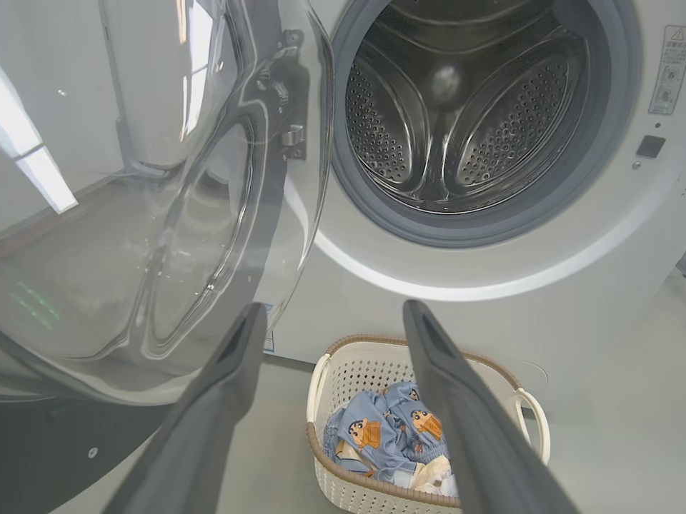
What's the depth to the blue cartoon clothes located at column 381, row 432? Approximately 0.473 m.
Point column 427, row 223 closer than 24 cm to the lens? No.
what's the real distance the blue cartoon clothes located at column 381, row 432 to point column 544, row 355 Straight line: 0.263 m.
